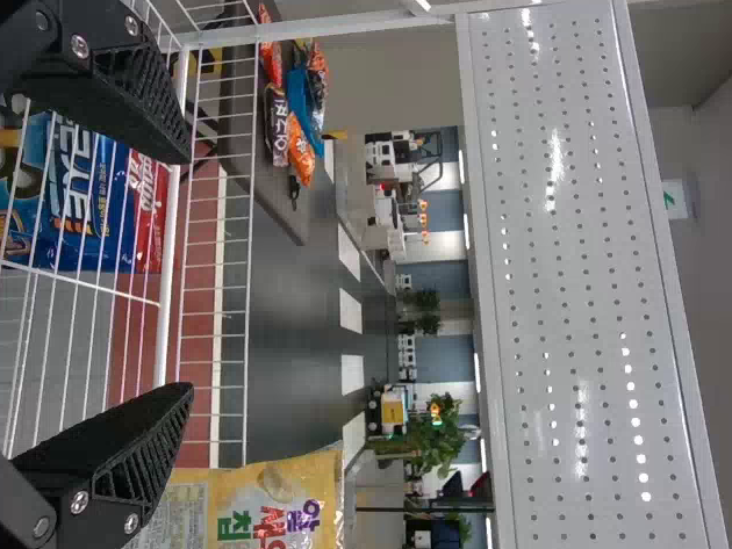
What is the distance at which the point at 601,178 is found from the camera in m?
0.463

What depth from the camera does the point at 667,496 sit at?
0.393 m

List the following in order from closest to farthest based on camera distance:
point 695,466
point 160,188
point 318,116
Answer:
1. point 695,466
2. point 160,188
3. point 318,116

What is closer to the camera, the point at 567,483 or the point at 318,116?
the point at 567,483

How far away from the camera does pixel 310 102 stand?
5.474ft

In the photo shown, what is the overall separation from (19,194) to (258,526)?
0.375 meters

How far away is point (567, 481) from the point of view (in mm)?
405

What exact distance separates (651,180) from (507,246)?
160mm

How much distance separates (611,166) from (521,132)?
9.8 centimetres

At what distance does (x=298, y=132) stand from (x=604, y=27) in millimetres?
1200

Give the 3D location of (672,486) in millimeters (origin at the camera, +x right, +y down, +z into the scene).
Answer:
(267, 186, 394)

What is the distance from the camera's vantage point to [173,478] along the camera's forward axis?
39.9 cm

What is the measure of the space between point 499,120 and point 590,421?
0.319 m

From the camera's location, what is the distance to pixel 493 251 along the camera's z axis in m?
0.461

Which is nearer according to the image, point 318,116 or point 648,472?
point 648,472

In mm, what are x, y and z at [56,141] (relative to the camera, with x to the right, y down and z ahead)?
(-298, -129, 439)

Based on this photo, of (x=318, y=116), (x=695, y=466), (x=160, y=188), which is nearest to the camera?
(x=695, y=466)

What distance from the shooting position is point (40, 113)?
1.444 feet

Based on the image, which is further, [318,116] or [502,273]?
[318,116]

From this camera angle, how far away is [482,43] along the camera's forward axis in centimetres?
51.5

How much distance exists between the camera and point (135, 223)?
50.0 centimetres

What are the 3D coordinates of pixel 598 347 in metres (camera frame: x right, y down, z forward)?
(0.220, 0.069, 0.427)

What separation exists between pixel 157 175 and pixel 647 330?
53.7cm
